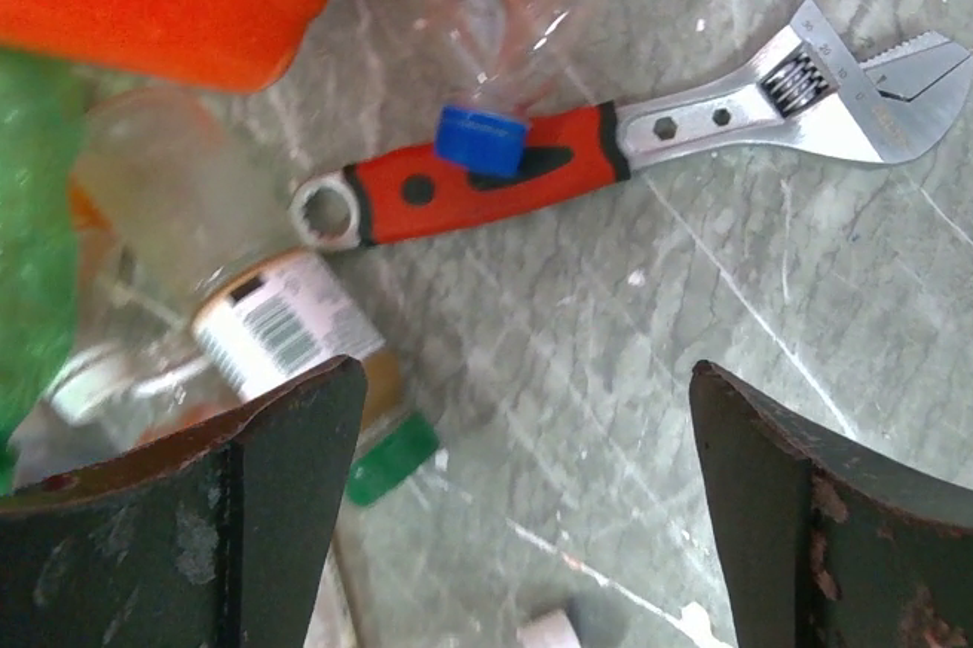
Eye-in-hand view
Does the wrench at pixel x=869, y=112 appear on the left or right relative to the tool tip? right
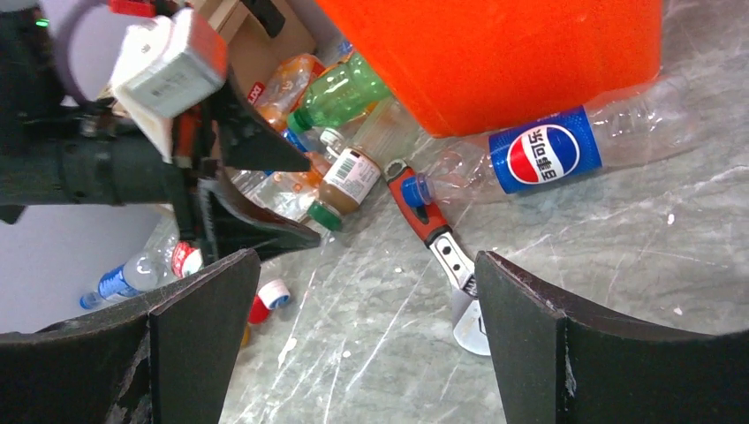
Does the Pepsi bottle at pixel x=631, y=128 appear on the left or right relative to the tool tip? right
